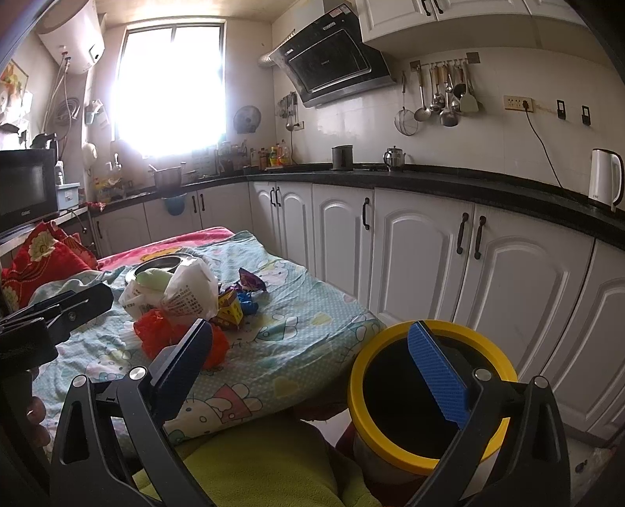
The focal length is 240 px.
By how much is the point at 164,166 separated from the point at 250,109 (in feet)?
3.359

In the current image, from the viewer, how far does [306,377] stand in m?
0.268

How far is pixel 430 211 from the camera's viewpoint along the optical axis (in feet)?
2.260

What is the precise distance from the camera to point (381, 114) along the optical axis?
50.83 inches

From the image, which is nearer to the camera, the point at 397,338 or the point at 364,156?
the point at 397,338

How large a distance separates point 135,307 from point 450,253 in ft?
2.612

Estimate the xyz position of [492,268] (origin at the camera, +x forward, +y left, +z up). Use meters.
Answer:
(0.551, -0.518, -0.042)

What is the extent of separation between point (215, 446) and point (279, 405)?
95 mm

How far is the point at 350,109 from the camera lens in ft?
4.842

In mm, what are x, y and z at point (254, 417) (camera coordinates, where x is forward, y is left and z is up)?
(225, 66, -188)

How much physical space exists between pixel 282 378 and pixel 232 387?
6.1cm

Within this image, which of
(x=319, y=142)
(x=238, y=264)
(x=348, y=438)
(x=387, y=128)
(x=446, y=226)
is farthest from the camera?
(x=319, y=142)

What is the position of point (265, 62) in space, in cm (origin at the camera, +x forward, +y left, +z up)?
(192.1, 48.7, 202.8)

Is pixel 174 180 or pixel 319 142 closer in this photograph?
pixel 174 180

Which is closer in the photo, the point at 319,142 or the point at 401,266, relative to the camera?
the point at 401,266

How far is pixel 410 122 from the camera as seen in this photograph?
3.718ft

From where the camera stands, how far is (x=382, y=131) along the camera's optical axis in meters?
1.333

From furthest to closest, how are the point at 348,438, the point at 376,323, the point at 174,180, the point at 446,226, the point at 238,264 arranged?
the point at 174,180
the point at 446,226
the point at 238,264
the point at 348,438
the point at 376,323

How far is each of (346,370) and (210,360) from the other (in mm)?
185

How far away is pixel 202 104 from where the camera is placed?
182.9 centimetres

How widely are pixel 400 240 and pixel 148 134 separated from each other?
7.280 feet

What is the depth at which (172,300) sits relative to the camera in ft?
0.879

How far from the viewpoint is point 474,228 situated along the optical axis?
578mm
